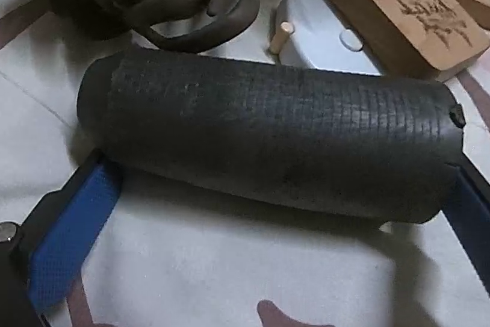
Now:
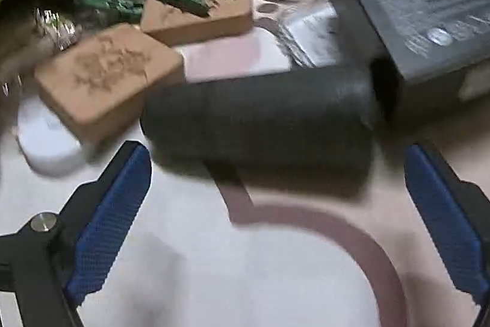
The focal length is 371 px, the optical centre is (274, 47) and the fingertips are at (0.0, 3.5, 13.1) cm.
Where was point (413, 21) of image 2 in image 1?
out of view
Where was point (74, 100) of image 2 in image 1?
[412, 31]
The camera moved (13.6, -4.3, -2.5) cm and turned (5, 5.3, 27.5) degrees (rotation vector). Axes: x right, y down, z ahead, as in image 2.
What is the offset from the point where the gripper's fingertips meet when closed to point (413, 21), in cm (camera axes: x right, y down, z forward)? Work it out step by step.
In image 1: out of view, so can't triangulate
Depth ≈ 13.6 cm
Right of the camera ≈ 5.4 cm
Down from the camera ≈ -1.0 cm
From the fingertips = (right, down, depth) - fingertips = (5.4, -1.0, 13.6) - (0.0, 3.5, 13.1) = (5.4, -4.5, 0.5) cm
Is that point where the fingertips would close? no
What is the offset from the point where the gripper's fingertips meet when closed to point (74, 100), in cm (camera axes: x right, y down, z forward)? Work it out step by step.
In image 1: (412, 31)
Lens distortion: too large to triangulate
Depth ≈ 16.8 cm
Right of the camera ≈ -10.2 cm
Down from the camera ≈ 2.7 cm
From the fingertips = (right, down, depth) - fingertips = (-10.2, 2.7, 16.8) - (0.0, 3.5, 13.1) = (-10.2, -0.8, 3.7) cm
Is that point where the fingertips would close? no
